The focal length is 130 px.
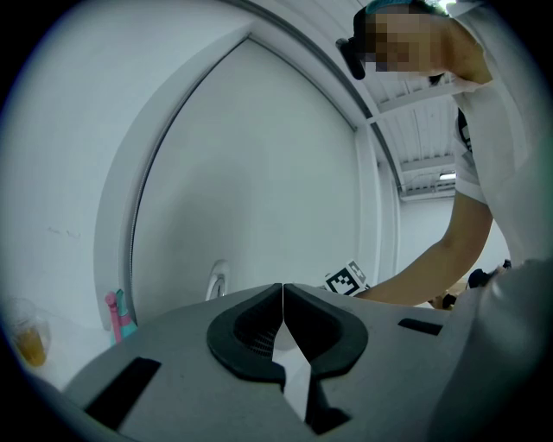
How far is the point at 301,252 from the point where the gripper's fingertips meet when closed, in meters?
0.542

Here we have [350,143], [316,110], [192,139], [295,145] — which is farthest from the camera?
[350,143]

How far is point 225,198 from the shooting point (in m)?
0.425

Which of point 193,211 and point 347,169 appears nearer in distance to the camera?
point 193,211

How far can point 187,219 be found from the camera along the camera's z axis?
1.149 feet

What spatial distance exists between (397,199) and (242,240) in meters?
3.684

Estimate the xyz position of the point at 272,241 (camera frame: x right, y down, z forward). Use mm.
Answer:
(-23, 85, 529)

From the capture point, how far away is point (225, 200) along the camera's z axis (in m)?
0.423

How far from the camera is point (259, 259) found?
1.604 feet

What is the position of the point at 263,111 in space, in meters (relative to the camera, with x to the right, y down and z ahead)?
(-0.074, -0.538, 0.531)

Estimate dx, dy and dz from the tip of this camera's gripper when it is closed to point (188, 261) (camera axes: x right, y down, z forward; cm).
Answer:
(-28.0, 7.0, 23.3)

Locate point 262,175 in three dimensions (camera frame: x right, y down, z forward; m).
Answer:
(-0.065, -0.185, 0.516)

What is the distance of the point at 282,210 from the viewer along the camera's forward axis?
22.37 inches

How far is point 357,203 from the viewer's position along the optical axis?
3.696 feet

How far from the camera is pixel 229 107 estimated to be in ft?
1.410

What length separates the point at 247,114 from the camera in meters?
0.481

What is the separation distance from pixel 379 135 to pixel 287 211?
2.193 m

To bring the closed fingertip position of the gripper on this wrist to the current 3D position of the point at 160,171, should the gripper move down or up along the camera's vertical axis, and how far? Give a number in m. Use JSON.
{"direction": "up", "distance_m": 0.203}

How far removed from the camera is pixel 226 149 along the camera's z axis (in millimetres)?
429

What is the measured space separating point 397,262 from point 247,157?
3288 mm

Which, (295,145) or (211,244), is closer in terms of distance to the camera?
(211,244)

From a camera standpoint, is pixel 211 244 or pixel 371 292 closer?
pixel 371 292

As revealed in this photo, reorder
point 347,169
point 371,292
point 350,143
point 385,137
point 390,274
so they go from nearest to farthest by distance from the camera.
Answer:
point 371,292, point 347,169, point 350,143, point 385,137, point 390,274

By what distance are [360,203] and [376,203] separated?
16.5 centimetres

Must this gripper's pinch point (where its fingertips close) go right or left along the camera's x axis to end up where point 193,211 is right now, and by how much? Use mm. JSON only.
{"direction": "left", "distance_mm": 270}

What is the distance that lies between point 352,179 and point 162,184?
132.2 centimetres

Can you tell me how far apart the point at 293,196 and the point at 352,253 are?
783mm
